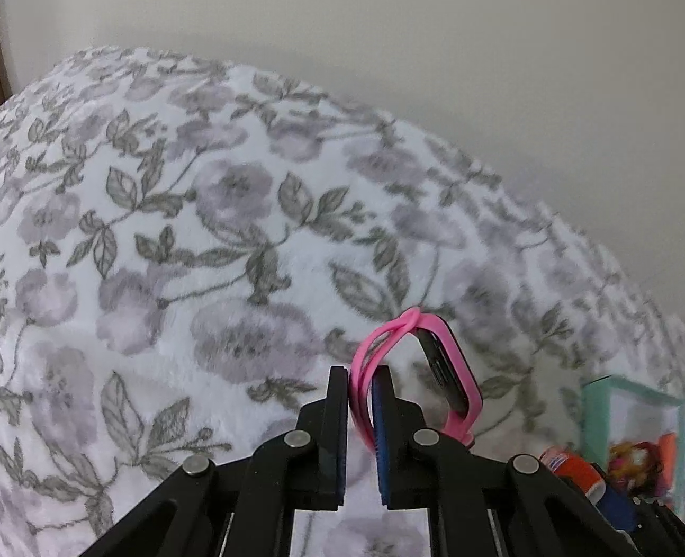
**Question:** how far between the plush floral blanket seen at (145, 272) and the point at (82, 260)
Use centimeters. Round it. Say it as you would aloud.
**Answer:** six centimetres

**Question:** Let me know the depth of the plush floral blanket seen at (145, 272). Use centimeters. Round it. Say it as you would aloud.
**Answer:** nineteen centimetres

**Question:** Tell me the distance from the viewpoint to the pink watch seen at (423, 379). Use centimeters. Round it. Say it as you would aloud.
**Answer:** twenty centimetres

**Question:** In this image, which is closer: the point at (589, 329) or the point at (82, 260)?
**Answer:** the point at (82, 260)

**Question:** Estimate the depth separation of the point at (458, 145) relative to the point at (423, 177). Use centimeters. Round it. Say it as you would aloud.
**Answer:** five centimetres

**Question:** How far does the camera sit from the point at (318, 143), in centimeters? Round it. Say it as you would aloud.
**Answer:** twenty-eight centimetres

